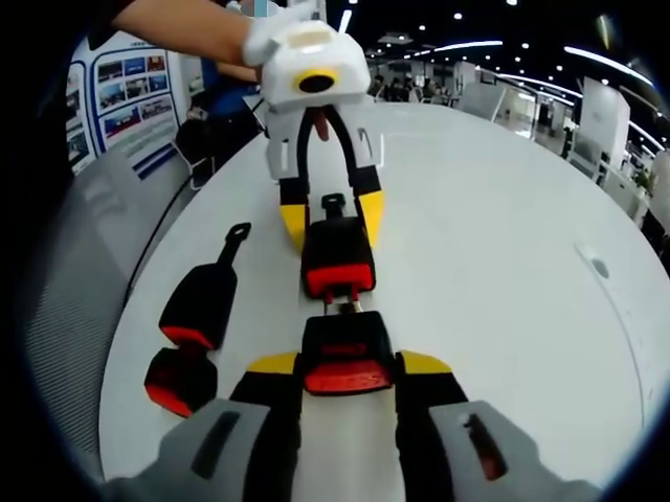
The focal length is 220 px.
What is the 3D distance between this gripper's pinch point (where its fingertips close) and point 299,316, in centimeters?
5.0

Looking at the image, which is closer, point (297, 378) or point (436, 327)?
point (297, 378)

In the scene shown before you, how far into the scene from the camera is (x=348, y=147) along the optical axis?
0.545 feet

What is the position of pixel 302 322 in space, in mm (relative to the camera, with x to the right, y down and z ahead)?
(-30, 48, 151)

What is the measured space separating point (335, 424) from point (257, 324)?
0.091 metres

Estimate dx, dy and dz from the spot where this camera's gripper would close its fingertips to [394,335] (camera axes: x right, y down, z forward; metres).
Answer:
(0.029, -0.009, 0.012)

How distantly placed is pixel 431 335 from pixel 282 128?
0.190m

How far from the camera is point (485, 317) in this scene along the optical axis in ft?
0.445

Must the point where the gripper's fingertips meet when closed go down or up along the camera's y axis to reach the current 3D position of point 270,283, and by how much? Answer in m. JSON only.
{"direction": "up", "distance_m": 0.038}

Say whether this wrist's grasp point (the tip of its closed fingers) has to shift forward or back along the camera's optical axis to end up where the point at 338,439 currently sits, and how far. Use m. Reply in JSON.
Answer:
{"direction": "back", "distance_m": 0.034}

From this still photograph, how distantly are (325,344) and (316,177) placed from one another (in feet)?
0.908

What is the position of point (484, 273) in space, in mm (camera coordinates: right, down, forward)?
(123, 16, 165)

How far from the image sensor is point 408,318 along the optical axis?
0.145 metres

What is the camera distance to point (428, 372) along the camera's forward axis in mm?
81

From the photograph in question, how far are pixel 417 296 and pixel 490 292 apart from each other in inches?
2.57

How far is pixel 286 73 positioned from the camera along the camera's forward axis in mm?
83

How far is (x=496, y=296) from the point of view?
0.147 m

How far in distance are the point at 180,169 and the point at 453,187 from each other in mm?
2278

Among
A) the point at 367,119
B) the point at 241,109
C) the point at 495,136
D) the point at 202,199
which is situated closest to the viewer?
the point at 367,119

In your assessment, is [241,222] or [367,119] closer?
[367,119]

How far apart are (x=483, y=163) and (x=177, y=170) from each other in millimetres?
2313

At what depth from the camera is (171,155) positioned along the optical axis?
4.687 ft

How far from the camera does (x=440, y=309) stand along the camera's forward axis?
0.484 feet

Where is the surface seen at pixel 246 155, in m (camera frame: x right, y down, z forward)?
(-0.258, -0.266, 0.501)

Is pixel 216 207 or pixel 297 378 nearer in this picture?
pixel 297 378

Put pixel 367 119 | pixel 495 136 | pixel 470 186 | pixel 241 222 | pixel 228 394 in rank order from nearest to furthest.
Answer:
pixel 228 394
pixel 367 119
pixel 241 222
pixel 470 186
pixel 495 136

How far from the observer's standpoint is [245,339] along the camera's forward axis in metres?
0.142
